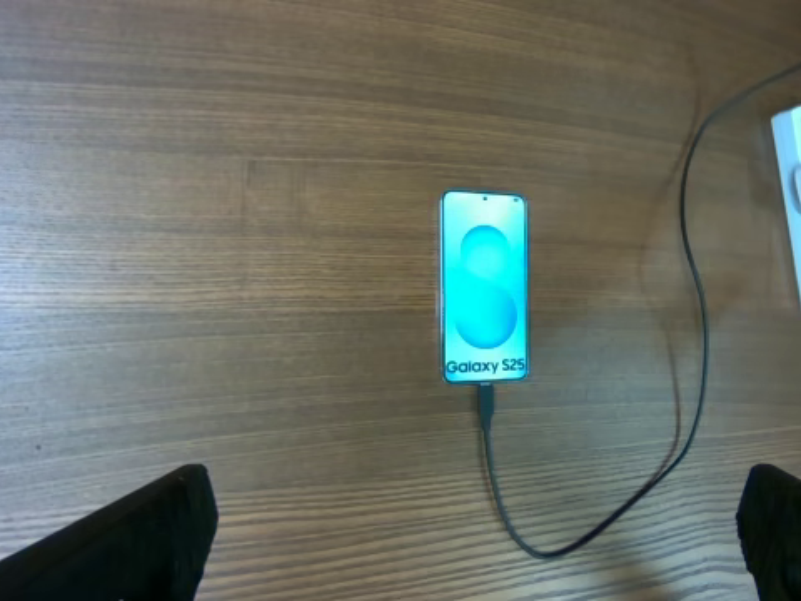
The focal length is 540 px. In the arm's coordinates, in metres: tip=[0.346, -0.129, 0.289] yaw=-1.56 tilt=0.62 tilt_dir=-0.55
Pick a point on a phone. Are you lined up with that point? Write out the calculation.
Phone: pixel (483, 216)
Going straight down, the gripper lands at: (325, 370)
Offset right in the image ~ 0.114 m
Offset up in the image ~ 0.118 m
Image right, in the arm's axes = (cos(yaw), sin(yaw)) = (cos(-1.56), sin(-1.56)) = (0.011, -1.000)
Image up, in the arm's axes = (-sin(yaw), cos(yaw)) = (1.000, 0.011)
Move = offset right * image right + offset up * image up = 0.114 * (0.011, -1.000) + 0.118 * (1.000, 0.011) = (0.119, -0.113) m
Target = tip + move = (0.346, -0.129) + (0.119, -0.113) = (0.465, -0.242) m
Length of the move = sqrt(0.119**2 + (-0.113)**2) = 0.164 m
Lined up (within 0.02 m)? 0.164 >= 0.02, so no
